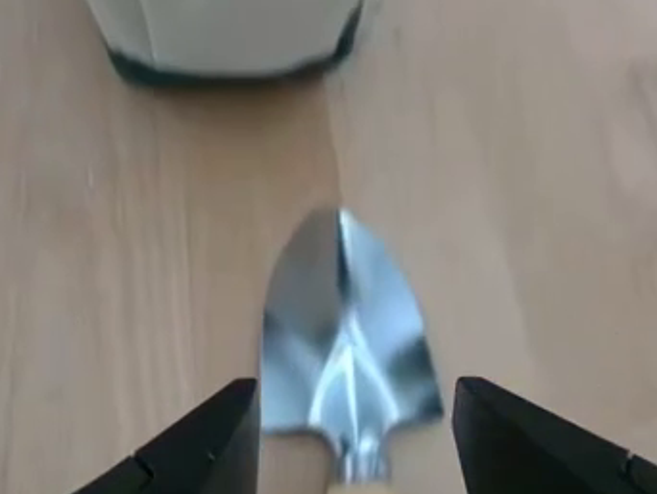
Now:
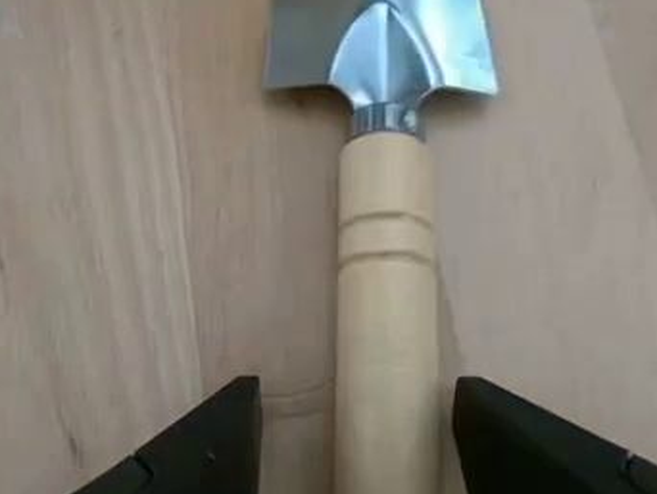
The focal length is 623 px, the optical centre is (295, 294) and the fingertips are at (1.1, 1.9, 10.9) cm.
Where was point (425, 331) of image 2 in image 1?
out of view
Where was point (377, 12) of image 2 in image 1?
[344, 353]
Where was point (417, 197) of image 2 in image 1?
out of view
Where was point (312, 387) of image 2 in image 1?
out of view
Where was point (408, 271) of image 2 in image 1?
out of view
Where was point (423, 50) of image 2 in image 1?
[384, 387]
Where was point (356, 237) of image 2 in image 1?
out of view
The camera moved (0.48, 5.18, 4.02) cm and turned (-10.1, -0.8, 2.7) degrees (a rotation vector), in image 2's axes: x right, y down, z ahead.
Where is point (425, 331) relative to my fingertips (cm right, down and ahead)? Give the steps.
Same point in image 1: out of view, so can't triangulate
Depth by eye ≈ 10.7 cm
Right of the camera = (x - centre x) * depth / focal length = (425 - 295) * 10.7 / 623 = 2.2 cm
Down from the camera = (y - centre y) * depth / focal length = (331 - 294) * 10.7 / 623 = 0.6 cm
Offset = (right, down, depth) - fingertips = (2.2, 0.6, 10.7) - (1.1, 1.9, 10.9) = (1.1, -1.3, -0.2) cm
Would closing now pinch that exact spot? maybe
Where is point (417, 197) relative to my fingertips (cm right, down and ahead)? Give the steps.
Same point in image 1: out of view, so can't triangulate
Depth by eye ≈ 11.3 cm
Right of the camera = (x - centre x) * depth / focal length = (417 - 295) * 11.3 / 623 = 2.2 cm
Down from the camera = (y - centre y) * depth / focal length = (197 - 294) * 11.3 / 623 = -1.8 cm
Offset = (right, down, depth) - fingertips = (2.2, -1.8, 11.3) - (1.1, 1.9, 10.9) = (1.1, -3.7, 0.4) cm
Would closing now pinch that exact spot? no
